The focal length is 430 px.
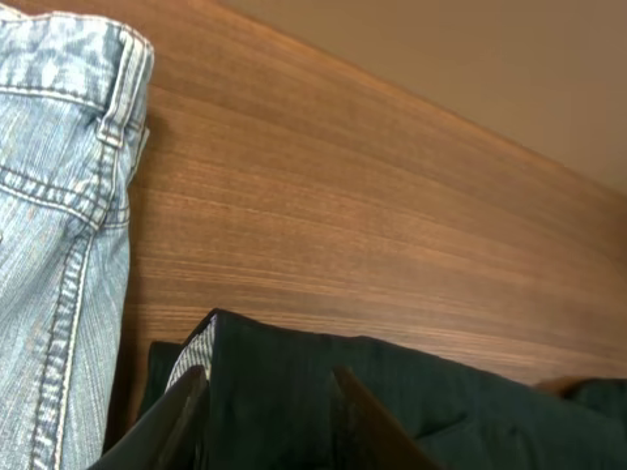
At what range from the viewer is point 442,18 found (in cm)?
33.7

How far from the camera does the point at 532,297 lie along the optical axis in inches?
16.01

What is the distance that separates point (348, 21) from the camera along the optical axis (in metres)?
0.332

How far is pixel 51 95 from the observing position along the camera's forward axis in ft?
0.526

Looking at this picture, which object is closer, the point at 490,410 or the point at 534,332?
the point at 490,410

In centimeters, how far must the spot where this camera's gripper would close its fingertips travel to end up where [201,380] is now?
1.6

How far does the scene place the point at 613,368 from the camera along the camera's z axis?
442 mm

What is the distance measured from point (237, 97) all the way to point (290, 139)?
48 mm

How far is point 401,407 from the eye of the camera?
25.3 cm

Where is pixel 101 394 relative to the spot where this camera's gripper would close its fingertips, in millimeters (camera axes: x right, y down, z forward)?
(-69, 26, 55)

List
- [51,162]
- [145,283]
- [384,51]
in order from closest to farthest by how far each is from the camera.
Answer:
[51,162], [145,283], [384,51]

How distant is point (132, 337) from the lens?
0.658 ft

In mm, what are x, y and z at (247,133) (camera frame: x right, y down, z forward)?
(-45, -69, 286)

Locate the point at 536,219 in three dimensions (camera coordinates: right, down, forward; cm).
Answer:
(22.9, -1.5, 46.0)

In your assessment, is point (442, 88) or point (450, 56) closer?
point (450, 56)

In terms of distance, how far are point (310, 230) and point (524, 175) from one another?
0.306m

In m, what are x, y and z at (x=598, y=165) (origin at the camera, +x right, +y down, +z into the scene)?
(0.348, -0.086, 0.552)

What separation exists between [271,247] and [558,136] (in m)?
0.392

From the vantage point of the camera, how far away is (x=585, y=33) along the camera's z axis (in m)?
0.361

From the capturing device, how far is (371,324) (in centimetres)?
28.9

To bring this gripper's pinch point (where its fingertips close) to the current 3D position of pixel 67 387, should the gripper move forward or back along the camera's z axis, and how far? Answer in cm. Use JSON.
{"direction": "forward", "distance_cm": 5.3}

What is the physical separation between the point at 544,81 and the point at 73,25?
39.9 cm

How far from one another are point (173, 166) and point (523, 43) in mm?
306

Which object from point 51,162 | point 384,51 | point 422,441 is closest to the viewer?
point 51,162

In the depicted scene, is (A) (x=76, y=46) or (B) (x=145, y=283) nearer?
(A) (x=76, y=46)

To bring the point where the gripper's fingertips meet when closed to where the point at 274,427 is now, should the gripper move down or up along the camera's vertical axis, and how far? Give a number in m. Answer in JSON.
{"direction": "down", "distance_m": 0.060}

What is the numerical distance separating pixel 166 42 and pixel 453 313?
28.7cm
